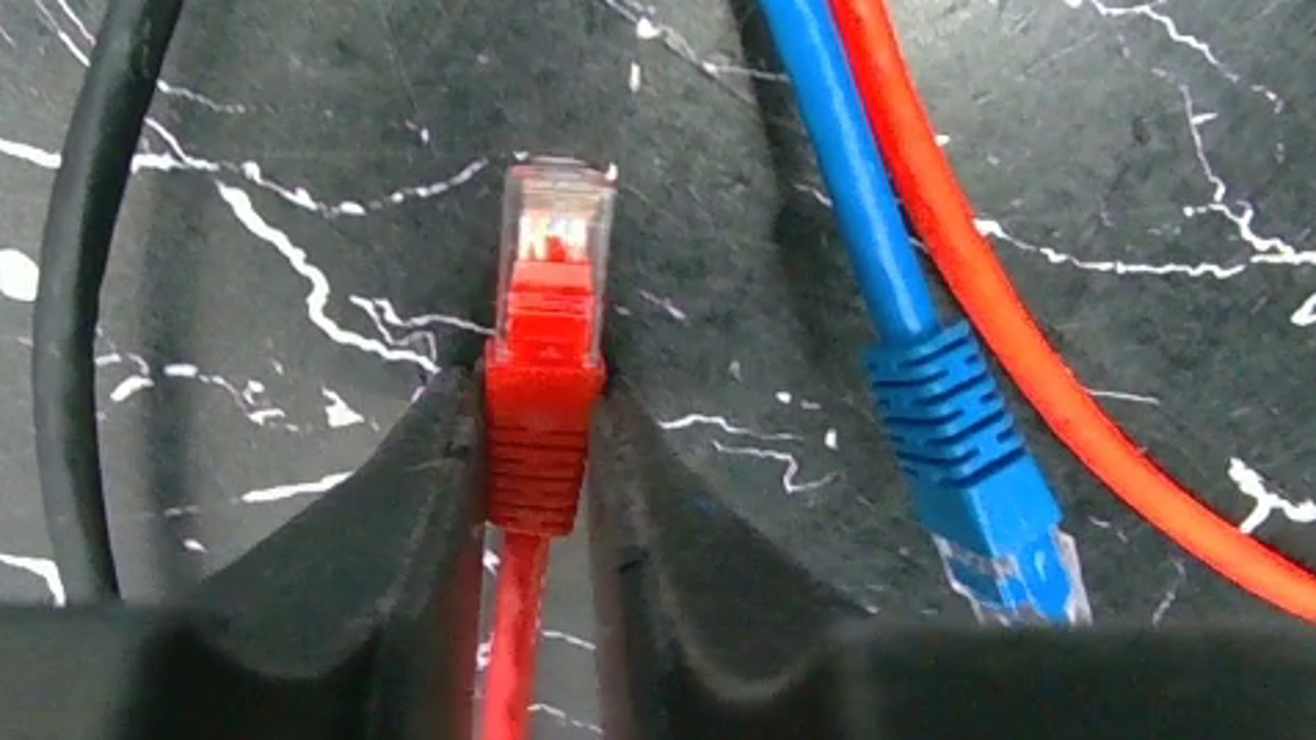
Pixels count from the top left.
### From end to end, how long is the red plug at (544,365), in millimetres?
I'd say 43 mm.

